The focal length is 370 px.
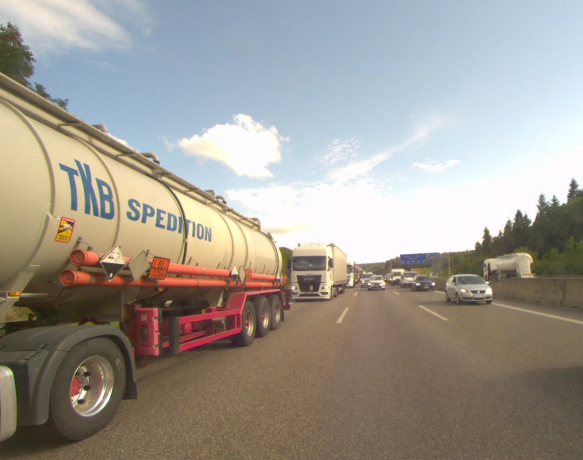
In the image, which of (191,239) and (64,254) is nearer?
(64,254)

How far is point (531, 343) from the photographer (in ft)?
23.6

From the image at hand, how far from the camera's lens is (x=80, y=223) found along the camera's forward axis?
4451mm

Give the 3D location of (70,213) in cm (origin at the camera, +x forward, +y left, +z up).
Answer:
(436, 215, 12)

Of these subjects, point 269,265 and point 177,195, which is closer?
point 177,195

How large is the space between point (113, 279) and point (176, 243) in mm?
1837

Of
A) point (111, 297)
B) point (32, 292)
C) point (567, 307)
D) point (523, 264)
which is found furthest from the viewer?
point (523, 264)

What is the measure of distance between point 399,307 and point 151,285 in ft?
48.2

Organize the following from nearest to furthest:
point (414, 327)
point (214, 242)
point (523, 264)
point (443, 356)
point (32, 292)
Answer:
1. point (32, 292)
2. point (443, 356)
3. point (214, 242)
4. point (414, 327)
5. point (523, 264)

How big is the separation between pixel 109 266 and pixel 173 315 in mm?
4073

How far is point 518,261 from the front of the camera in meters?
40.9

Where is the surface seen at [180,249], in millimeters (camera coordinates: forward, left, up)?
(6305, 1647, -353)

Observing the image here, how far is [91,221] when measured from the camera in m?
4.60

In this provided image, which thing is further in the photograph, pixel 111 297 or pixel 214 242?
pixel 214 242

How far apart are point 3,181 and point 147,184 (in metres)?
3.13

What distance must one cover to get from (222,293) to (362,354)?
3.12 meters

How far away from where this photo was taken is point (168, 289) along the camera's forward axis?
19.7 ft

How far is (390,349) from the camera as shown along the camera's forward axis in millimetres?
7771

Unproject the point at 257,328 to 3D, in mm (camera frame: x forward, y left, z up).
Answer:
(9436, 771, -2491)

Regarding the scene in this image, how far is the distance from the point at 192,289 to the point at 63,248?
98.5 inches

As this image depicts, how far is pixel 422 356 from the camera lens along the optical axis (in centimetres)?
691

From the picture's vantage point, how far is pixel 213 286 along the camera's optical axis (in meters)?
8.14

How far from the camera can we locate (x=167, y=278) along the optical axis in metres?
5.65
